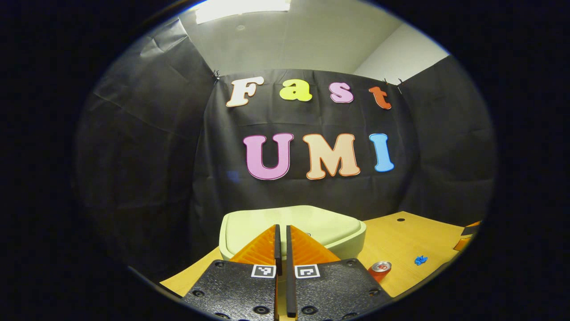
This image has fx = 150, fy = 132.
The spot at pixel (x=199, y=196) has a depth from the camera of 74.9 centimeters.
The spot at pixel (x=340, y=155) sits 79.1 centimeters from the camera.
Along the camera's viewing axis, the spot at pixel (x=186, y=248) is 52.4 centimeters out.
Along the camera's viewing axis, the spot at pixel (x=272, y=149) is 80.9 centimeters out.
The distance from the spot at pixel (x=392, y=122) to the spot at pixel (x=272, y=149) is 88.6 centimeters.
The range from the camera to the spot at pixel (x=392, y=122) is 76.3 centimeters.
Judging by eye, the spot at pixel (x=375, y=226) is 57.3 centimeters from the camera.
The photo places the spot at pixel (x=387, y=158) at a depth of 73.9 centimeters.
